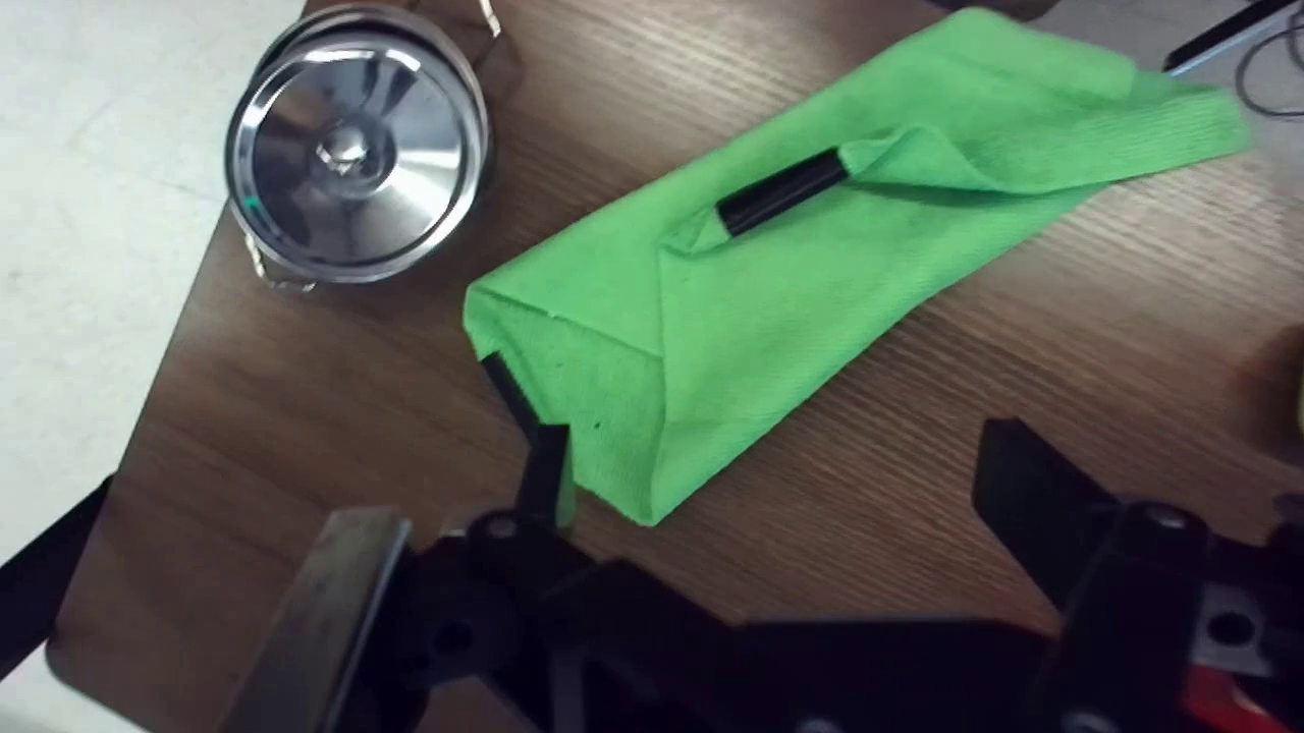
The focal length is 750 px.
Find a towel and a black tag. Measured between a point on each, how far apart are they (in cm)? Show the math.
Towel: pixel (794, 295), depth ≈ 28.5 cm
Black tag: pixel (783, 190), depth ≈ 27.6 cm
Difference across the image ≈ 3.8 cm
Depth difference = 28.5 − 27.6 = 0.9 cm
Distance = √(difference across the image² + depth difference²) = √(3.8² + 0.9²) = 3.9 cm
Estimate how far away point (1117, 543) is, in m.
0.109
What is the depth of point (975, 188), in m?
0.261
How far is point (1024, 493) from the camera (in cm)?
14.5
